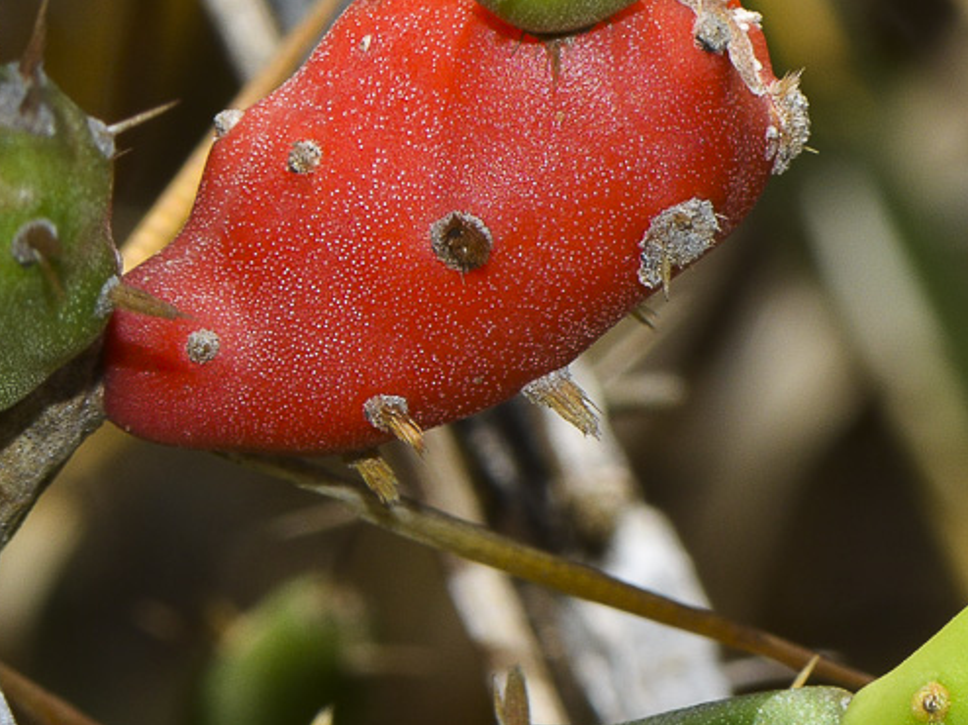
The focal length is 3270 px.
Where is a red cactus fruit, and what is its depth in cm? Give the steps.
Pixel: (445, 210)
Opposite edges: (106, 390), (761, 46)
Size in pixels = √((761 − 106)² + (390 − 46)²) = 740 px
Real size ≈ 2.1 cm
Depth = focal length × real size / size in pixels = 3270 × 2.1 / 740 = 9.3 cm
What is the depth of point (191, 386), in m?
0.099
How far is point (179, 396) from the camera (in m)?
0.099
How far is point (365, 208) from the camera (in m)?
0.094
